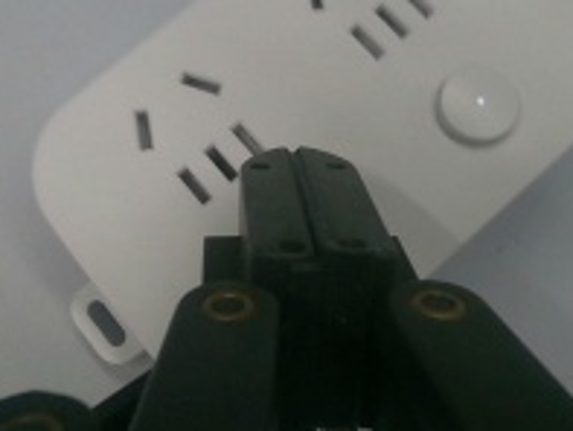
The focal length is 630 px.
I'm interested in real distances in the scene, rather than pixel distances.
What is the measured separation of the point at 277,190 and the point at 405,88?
43mm

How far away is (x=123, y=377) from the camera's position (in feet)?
0.449

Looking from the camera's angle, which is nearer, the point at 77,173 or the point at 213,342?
the point at 213,342

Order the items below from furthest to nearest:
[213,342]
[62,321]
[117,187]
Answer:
1. [62,321]
2. [117,187]
3. [213,342]

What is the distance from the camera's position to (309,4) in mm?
118

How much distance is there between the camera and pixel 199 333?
0.220 ft

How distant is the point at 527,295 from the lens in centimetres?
14.3

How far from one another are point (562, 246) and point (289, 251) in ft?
0.299

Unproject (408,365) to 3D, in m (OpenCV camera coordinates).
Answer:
(0.012, 0.015, 0.067)

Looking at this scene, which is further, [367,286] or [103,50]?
[103,50]

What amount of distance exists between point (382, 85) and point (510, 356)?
0.063 metres

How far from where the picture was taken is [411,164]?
0.114 m

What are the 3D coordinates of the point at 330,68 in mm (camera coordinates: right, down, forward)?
(8, -27, 116)

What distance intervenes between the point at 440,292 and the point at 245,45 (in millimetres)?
63

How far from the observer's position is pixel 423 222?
113mm

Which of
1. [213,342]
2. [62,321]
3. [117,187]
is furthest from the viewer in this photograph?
[62,321]

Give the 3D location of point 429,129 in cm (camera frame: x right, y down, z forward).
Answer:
(2.5, -1.6, 11.5)

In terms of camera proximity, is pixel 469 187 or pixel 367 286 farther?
pixel 469 187

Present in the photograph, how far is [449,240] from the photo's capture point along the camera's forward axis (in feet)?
0.369

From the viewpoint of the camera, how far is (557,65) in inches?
4.66

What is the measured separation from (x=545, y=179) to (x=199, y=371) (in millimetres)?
110

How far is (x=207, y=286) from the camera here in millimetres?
74

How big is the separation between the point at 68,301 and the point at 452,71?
9.3 centimetres
